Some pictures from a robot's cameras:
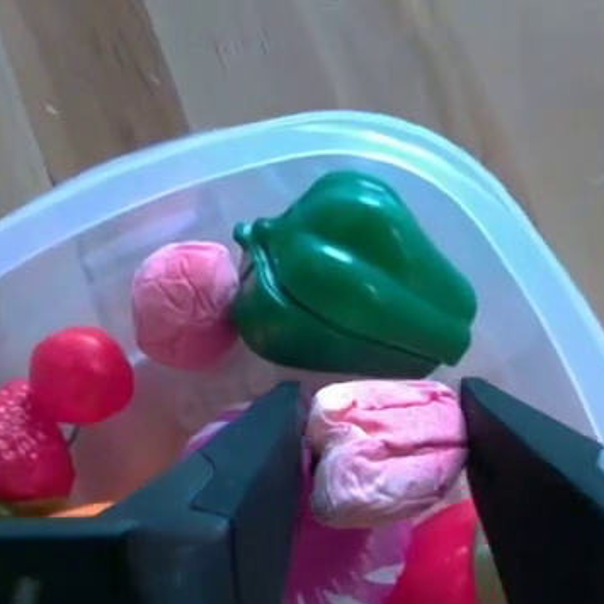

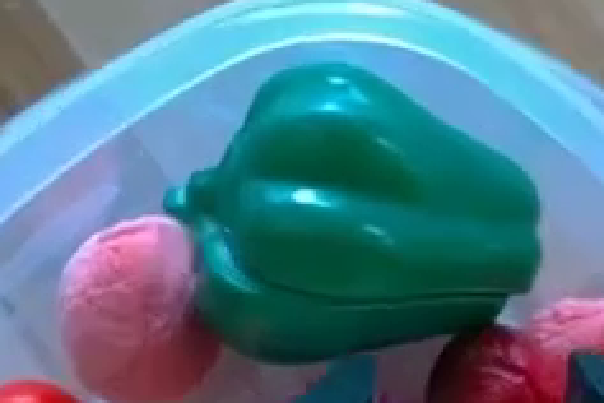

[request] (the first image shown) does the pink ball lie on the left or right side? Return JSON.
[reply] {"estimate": "left"}
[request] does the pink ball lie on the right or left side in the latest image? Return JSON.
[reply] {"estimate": "left"}
